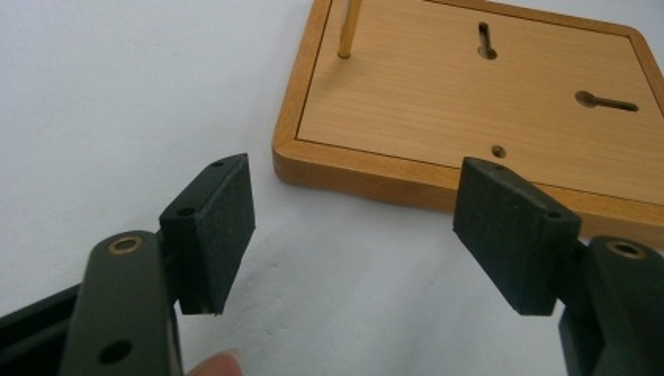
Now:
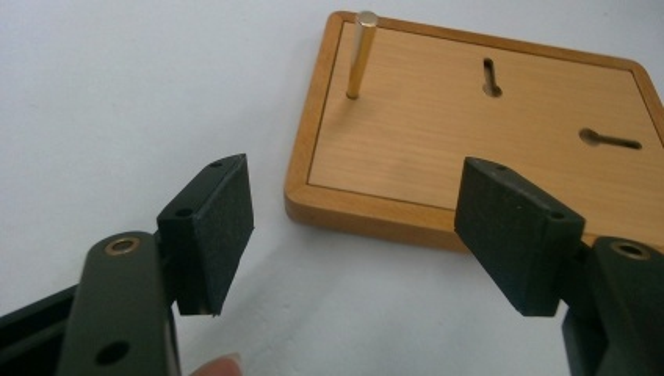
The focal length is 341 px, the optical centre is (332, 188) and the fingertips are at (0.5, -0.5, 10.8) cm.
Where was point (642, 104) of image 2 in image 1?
[639, 68]
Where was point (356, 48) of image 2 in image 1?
[346, 10]
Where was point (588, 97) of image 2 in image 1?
[584, 61]
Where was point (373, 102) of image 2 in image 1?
[365, 62]
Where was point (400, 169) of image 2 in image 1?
[392, 126]
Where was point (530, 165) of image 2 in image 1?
[525, 124]
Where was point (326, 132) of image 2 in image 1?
[316, 89]
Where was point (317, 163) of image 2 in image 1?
[306, 119]
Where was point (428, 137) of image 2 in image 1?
[421, 96]
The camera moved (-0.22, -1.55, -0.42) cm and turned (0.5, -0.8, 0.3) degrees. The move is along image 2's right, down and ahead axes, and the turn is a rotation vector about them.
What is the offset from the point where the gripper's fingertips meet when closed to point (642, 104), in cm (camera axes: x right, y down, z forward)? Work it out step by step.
Match in image 1: (639, 68)
Lens distortion: small
With the camera's turn undone = (639, 68) rotated by (-0.5, 0.8, -0.3) degrees = (646, 68)
Parallax in y = 68 - 104 = -36 px
Pixels from centre = 68 - 188 = -120 px
Depth = (focal length * move down - pixels from centre * move ahead) / parallax = (341 * (-1.55) - (-120) * (-0.42)) / (-36) = (-528.55 - 50.4) / (-36) = -578.95 / (-36) = 16.1 cm
Right of the camera: about 14.8 cm
Down from the camera: about -4.0 cm
Offset = (right, down, depth) - fingertips = (14.8, -4.0, 16.1) - (0.5, -0.5, 10.8) = (14.3, -3.5, 5.3) cm
Between the fingers? no
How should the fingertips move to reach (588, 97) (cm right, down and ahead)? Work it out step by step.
Match in image 1: (584, 61)
Lens distortion: small
With the camera's turn undone = (584, 61) rotated by (-0.5, 0.8, -0.3) degrees = (590, 62)
Parallax in y = 62 - 97 = -35 px
Pixels from centre = 62 - 188 = -126 px
Depth = (focal length * move down - pixels from centre * move ahead) / parallax = (341 * (-1.55) - (-126) * (-0.42)) / (-35) = (-528.55 - 52.92) / (-35) = -581.47 / (-35) = 16.6 cm
Right of the camera: about 12.6 cm
Down from the camera: about -4.5 cm
Offset = (right, down, depth) - fingertips = (12.6, -4.5, 16.6) - (0.5, -0.5, 10.8) = (12.1, -4.0, 5.8) cm
Between the fingers? no
